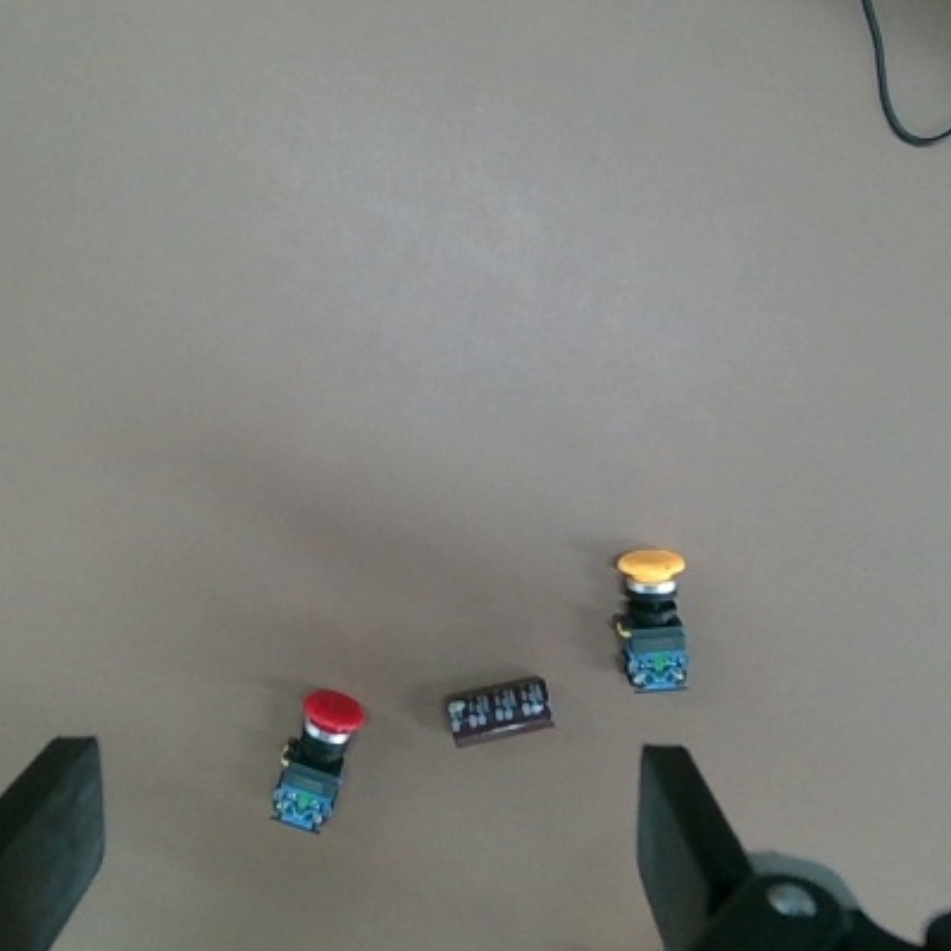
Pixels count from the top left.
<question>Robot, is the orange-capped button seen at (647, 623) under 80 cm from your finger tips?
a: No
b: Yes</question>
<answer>b</answer>
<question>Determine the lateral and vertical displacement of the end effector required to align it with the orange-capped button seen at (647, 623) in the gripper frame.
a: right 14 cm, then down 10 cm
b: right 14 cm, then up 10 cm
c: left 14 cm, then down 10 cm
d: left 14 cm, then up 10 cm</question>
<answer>a</answer>
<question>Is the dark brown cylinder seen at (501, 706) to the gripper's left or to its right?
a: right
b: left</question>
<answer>a</answer>
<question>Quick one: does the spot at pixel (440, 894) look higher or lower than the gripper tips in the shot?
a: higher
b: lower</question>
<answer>b</answer>
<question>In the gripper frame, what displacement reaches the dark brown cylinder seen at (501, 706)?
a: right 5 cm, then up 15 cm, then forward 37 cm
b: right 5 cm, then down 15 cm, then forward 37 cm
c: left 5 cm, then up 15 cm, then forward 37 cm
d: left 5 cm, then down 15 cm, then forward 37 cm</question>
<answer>b</answer>
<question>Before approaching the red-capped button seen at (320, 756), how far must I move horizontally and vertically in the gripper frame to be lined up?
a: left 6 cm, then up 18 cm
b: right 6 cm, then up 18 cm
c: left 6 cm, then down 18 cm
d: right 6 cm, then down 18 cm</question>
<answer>c</answer>
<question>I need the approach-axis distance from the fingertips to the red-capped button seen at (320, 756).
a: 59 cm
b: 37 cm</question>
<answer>b</answer>
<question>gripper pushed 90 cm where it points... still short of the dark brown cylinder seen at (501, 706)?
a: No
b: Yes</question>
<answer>a</answer>
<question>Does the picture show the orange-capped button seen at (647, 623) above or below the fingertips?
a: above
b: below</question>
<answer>a</answer>
